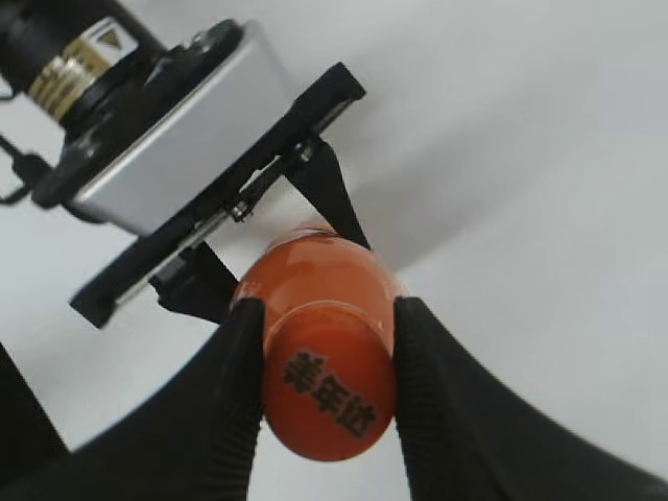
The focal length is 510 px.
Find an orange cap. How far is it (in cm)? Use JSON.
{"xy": [330, 385], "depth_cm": 10.4}
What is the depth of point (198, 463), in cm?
6.3
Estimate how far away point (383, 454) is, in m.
0.342
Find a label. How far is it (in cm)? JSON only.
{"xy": [105, 44], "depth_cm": 19.3}
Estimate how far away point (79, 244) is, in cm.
33.4
